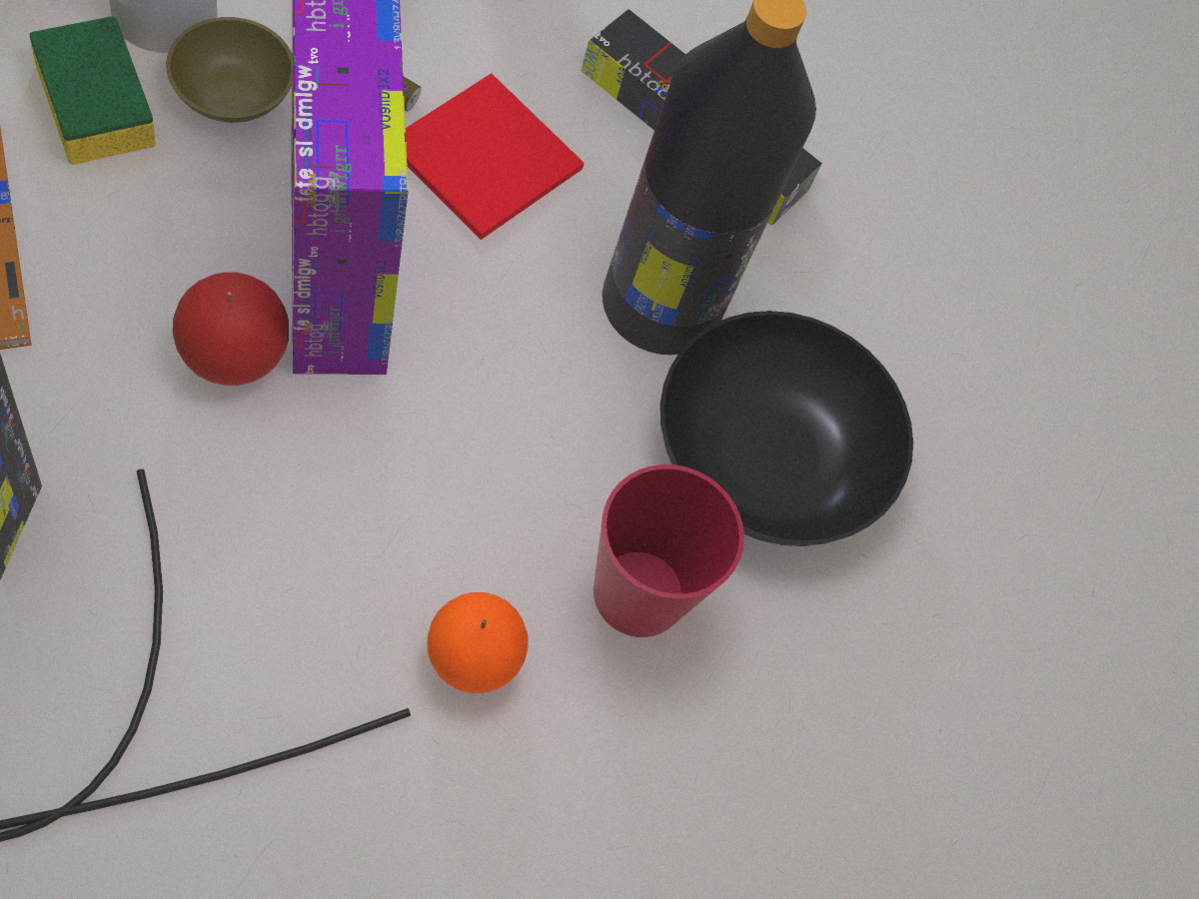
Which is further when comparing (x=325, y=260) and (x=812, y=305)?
(x=812, y=305)

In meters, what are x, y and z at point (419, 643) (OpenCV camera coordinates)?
(-0.113, 0.122, 1.018)

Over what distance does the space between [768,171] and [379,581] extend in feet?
1.159

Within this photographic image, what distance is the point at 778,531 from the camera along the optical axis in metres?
1.076

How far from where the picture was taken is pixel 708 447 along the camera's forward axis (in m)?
1.110

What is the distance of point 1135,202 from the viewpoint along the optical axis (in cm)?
127.8

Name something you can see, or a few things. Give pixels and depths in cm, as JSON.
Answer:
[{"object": "bowl", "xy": [230, 69], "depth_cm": 117.9}, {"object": "box", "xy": [346, 183], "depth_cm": 90.1}]

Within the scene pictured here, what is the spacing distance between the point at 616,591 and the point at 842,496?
0.671ft

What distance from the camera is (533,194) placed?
1172 millimetres

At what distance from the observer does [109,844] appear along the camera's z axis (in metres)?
0.933

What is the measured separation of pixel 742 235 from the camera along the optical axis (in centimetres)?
101.5

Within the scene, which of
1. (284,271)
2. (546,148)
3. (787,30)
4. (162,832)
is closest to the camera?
(787,30)

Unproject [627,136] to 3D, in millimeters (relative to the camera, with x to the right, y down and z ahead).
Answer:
(21, -236, 1220)

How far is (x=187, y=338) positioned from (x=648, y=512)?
1.023 ft

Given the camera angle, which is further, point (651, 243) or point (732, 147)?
point (651, 243)

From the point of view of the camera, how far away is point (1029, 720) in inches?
42.01

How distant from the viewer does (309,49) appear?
93.7 centimetres

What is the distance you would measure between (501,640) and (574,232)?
0.342 metres
